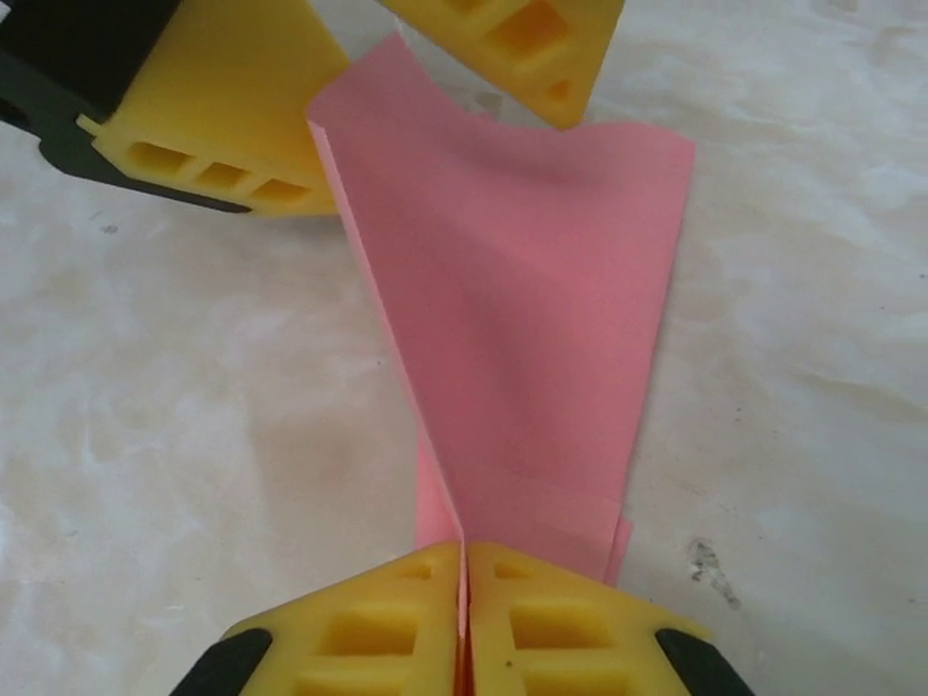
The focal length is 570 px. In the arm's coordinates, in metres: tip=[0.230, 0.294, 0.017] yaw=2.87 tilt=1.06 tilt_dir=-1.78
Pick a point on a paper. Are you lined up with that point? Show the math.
Paper: at (508, 290)
Spot straight below the gripper: (473, 583)
Error right in the image ≈ 0.010 m
Error up in the image ≈ 0.064 m
Image right, in the arm's axes = (cos(yaw), sin(yaw)) = (cos(2.87), sin(2.87)) = (-0.963, 0.268)
Image up, in the arm's axes = (-sin(yaw), cos(yaw)) = (-0.268, -0.963)
Move = error right × image right + error up × image up = 0.010 × (-0.963, 0.268) + 0.064 × (-0.268, -0.963) = (-0.027, -0.059) m
Target = tip + move = (0.230, 0.294) + (-0.027, -0.059) = (0.203, 0.235) m
Distance to move = √((-0.027)² + (-0.059)²) = 0.065 m
Lined up (within 0.02 m)? 0.065 ≥ 0.02, so no
